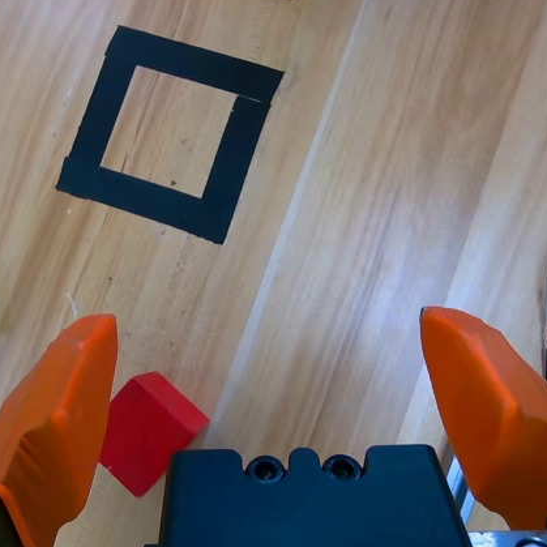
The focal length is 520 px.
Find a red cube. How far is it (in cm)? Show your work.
Pixel: (153, 422)
Opposite edges: (108, 468), (178, 391)
Apparent size = √((178 - 108)² + (468 - 391)²) = 104 px
True size ≈ 5.1 cm
Depth = focal length × true size / apparent size = 520 × 5.1 / 104 = 25.5 cm
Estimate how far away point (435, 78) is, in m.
0.271
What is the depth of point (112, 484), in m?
0.276
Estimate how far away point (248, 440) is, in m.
0.268
